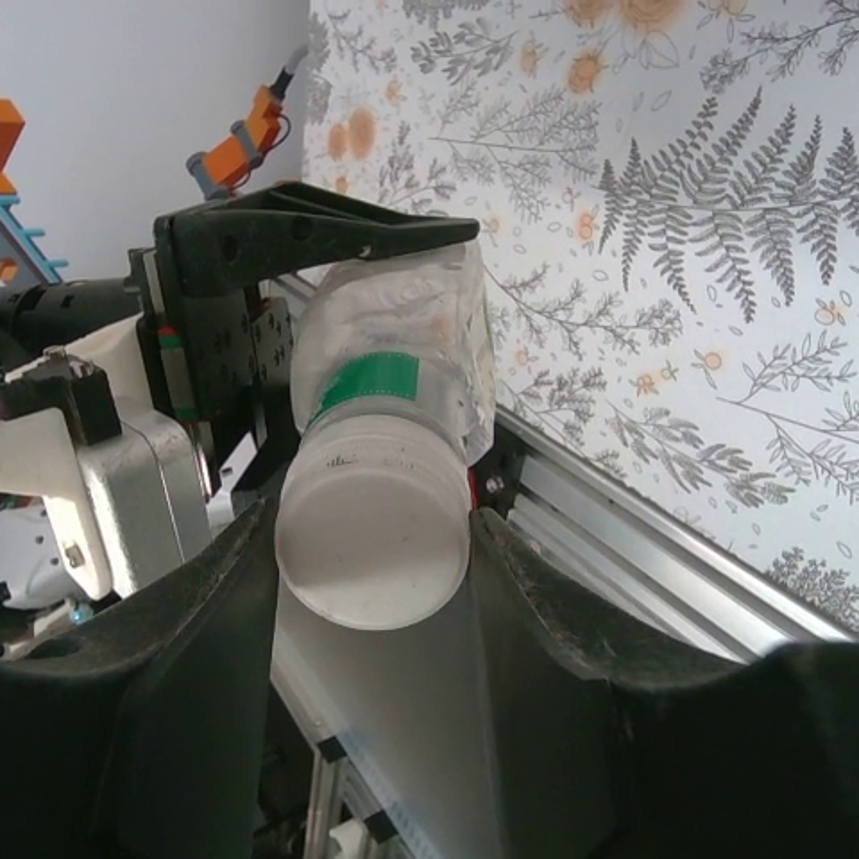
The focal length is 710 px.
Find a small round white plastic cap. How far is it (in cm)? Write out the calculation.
Pixel: (373, 532)
Edge pixels: (373, 416), (373, 629)
Span in the image = 629 - 416 = 213 px
True span ≈ 4.4 cm
Distance from the camera = focal length * true span / span in the image = 710 * 4.4 / 213 = 14.7 cm
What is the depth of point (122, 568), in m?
0.17
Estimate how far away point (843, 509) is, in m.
0.31
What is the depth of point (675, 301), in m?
0.36
